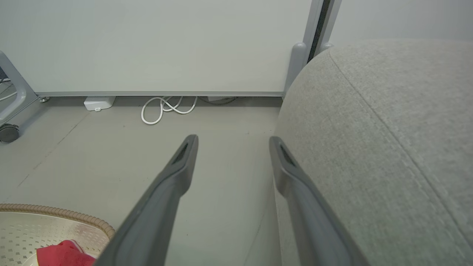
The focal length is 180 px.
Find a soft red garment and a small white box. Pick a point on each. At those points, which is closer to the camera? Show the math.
Soft red garment: at (64, 254), depth ≈ 24.0 cm
Small white box: at (96, 103), depth ≈ 67.4 cm
Depths: 24.0 < 67.4
Closer: soft red garment
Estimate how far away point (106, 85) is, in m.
0.62
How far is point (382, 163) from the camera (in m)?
0.11
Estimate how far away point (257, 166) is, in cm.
50.1
